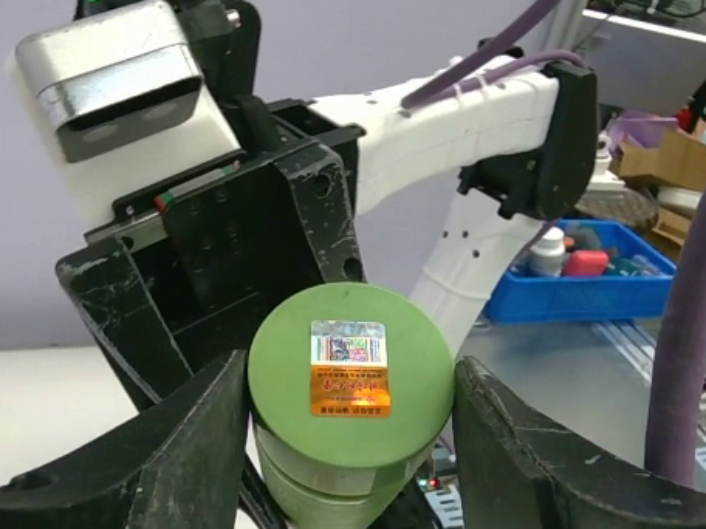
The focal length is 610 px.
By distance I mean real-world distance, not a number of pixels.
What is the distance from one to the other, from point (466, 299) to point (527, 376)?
1.251 feet

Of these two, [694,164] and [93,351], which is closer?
[93,351]

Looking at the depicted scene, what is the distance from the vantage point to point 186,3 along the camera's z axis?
17.7 cm

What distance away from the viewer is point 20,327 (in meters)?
0.776

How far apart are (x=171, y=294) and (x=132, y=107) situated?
0.078 metres

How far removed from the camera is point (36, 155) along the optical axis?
67.4 cm

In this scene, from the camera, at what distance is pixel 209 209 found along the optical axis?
20.3cm

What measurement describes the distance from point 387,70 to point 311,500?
0.658 m

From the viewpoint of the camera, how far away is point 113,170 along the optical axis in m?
0.192

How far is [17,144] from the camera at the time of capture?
2.173 ft

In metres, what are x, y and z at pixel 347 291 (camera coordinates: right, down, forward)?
(-0.001, 0.007, 0.152)

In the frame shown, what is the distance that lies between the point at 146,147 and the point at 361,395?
113mm

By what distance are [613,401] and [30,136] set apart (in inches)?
31.67

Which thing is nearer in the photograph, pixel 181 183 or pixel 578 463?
pixel 578 463

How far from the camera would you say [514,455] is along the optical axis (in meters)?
0.088

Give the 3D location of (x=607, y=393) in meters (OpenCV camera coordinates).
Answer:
(0.357, 0.182, 0.842)

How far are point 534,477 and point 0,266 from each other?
0.792 metres

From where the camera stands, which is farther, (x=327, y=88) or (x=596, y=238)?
(x=596, y=238)

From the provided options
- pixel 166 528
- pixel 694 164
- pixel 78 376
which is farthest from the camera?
pixel 694 164

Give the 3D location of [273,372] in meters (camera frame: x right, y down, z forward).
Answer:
(-0.018, 0.025, 0.136)

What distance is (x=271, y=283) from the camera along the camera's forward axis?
9.11 inches

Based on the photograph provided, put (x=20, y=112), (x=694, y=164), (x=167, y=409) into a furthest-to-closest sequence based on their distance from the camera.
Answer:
(x=694, y=164) > (x=20, y=112) > (x=167, y=409)

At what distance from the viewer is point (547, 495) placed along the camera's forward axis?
75mm
